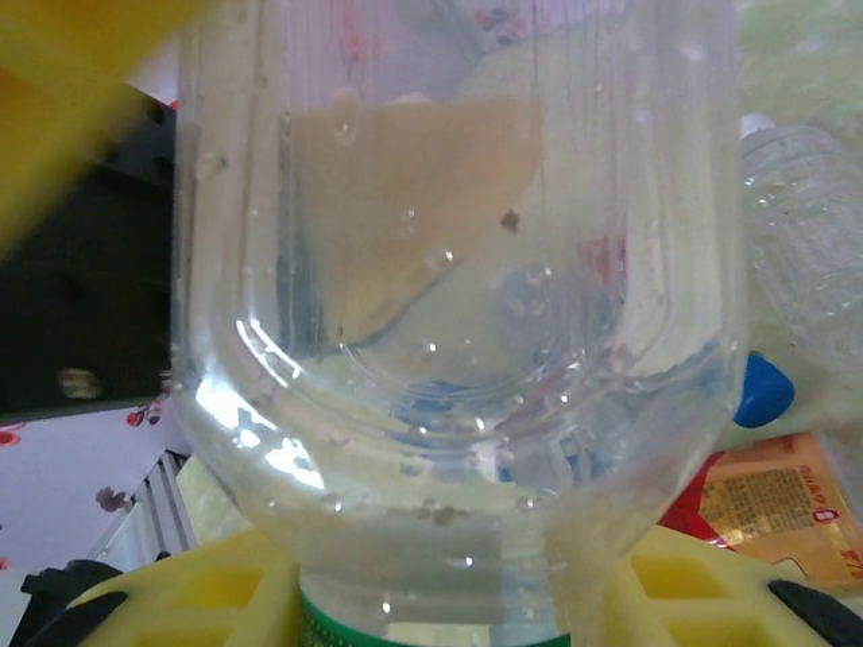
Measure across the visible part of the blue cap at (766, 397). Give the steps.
Real span: about 2.8 cm
Opposite edges: (760, 426), (773, 365)
Span in the image = sqrt((773 - 760)^2 + (426 - 365)^2) = 62 px
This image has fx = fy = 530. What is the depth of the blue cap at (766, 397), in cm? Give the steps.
Distance = focal length * real span / span in the image = 530 * 2.8 / 62 = 23.9 cm
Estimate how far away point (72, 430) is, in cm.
64.2
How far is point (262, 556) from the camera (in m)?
0.073
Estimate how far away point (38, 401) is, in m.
0.075
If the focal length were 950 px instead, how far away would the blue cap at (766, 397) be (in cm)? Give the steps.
Distance = focal length * real span / span in the image = 950 * 2.8 / 62 = 42.9 cm
